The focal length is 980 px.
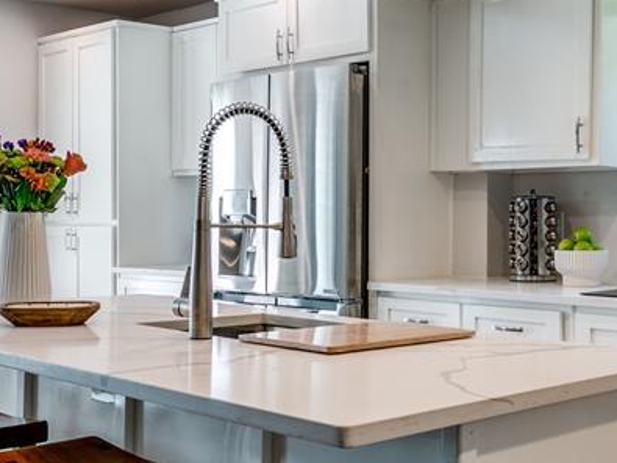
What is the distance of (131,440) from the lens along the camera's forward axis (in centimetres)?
221

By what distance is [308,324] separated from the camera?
8.68 feet

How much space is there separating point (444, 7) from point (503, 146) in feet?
2.24

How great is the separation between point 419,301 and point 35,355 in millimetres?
1926

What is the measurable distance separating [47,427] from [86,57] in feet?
10.6

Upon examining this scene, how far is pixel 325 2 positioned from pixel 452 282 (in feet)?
4.19

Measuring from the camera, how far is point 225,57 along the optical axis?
15.2 feet

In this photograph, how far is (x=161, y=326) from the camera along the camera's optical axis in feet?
8.43

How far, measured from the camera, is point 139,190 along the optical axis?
512cm

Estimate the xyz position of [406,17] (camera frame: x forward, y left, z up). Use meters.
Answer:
(3.98, -0.40, 0.87)

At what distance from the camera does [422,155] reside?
4.05 meters

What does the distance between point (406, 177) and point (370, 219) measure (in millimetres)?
248

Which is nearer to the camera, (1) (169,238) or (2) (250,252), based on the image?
(2) (250,252)

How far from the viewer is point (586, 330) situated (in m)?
3.13

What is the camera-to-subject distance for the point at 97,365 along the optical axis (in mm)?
1870

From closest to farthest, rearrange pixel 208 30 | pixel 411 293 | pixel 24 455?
pixel 24 455, pixel 411 293, pixel 208 30

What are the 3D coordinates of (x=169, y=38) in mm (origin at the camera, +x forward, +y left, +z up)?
(5238, 699, 996)

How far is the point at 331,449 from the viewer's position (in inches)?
69.0

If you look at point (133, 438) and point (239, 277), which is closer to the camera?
point (133, 438)

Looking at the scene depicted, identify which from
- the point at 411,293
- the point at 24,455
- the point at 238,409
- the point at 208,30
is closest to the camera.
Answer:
the point at 238,409

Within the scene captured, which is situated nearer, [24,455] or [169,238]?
[24,455]

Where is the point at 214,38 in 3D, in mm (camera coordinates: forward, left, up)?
(4926, 444, 943)

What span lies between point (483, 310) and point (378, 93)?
1.00 m
